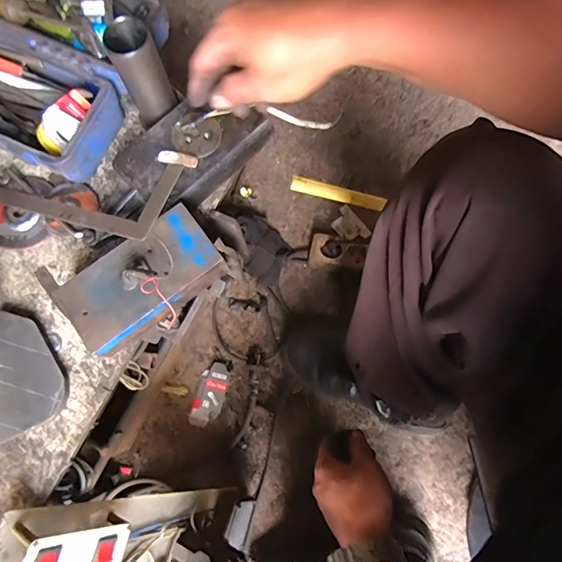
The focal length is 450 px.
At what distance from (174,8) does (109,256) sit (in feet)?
2.424

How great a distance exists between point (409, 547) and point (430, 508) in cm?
11.6

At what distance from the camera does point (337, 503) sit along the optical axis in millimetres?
433

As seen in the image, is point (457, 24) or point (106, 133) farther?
point (106, 133)

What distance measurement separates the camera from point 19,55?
1.717 feet

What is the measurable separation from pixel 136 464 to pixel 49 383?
1.099 ft

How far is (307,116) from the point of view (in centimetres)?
88.6

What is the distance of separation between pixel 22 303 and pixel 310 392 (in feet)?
1.517

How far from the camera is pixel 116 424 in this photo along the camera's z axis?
0.680m

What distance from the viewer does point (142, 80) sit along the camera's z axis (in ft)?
1.561

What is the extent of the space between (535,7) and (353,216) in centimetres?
57.6

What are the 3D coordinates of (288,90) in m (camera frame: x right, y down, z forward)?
(0.005, -0.139, 0.325)

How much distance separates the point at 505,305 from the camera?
1.044 ft

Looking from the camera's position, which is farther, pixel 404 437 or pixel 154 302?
pixel 404 437

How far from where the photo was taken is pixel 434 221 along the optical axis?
0.336m

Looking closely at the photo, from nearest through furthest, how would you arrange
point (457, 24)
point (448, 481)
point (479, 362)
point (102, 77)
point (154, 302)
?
1. point (457, 24)
2. point (479, 362)
3. point (154, 302)
4. point (102, 77)
5. point (448, 481)

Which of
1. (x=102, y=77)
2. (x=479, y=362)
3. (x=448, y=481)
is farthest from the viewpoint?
(x=448, y=481)

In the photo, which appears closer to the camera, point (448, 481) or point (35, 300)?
point (35, 300)

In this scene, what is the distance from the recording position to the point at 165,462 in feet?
2.438

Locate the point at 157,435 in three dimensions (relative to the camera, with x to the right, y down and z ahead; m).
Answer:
(-0.209, 0.261, 0.755)

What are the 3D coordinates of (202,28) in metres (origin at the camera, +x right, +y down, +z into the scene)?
(-0.166, -0.536, 0.946)

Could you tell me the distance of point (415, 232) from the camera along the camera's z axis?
1.181 ft

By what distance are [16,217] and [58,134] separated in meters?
0.111
